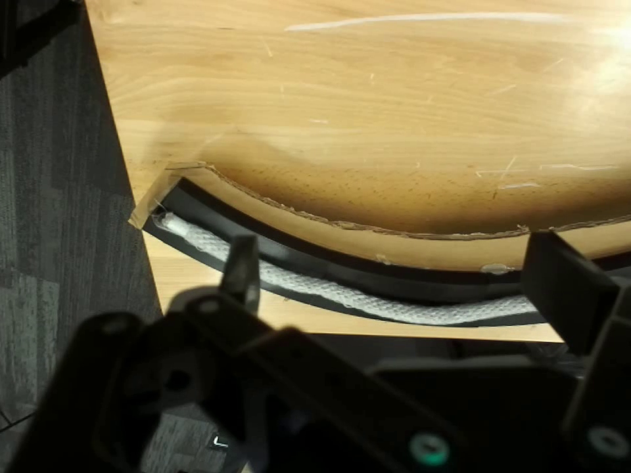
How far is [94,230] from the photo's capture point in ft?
5.418

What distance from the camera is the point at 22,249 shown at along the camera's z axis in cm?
174.1

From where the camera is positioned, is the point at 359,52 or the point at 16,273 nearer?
the point at 359,52

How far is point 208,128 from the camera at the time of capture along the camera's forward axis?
49.9cm

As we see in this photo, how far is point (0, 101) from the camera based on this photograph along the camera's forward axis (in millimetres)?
1416

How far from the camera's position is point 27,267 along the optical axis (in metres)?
1.789

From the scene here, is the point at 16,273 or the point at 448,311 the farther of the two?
the point at 16,273

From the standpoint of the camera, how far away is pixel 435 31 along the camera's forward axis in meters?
0.426

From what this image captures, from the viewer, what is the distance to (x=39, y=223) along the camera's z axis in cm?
166.2

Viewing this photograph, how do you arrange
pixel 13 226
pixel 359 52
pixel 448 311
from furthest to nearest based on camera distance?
pixel 13 226
pixel 448 311
pixel 359 52

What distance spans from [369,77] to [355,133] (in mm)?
57

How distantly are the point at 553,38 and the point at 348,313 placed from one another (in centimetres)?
33.9

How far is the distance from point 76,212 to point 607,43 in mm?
1592

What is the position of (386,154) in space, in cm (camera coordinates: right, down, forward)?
(7.4, -8.5, 49.9)

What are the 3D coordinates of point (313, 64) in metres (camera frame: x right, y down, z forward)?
(-0.001, -0.161, 0.450)

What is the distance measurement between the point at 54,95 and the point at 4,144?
10.43 inches

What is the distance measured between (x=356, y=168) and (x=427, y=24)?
154mm

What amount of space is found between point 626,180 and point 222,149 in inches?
16.54

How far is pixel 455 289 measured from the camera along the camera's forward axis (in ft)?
1.761

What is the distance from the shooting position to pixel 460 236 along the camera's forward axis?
51.1 centimetres

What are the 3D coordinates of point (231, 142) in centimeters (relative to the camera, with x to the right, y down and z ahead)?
(-8.8, -9.8, 50.6)

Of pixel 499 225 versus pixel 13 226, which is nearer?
pixel 499 225

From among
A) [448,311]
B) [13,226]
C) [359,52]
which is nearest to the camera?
[359,52]
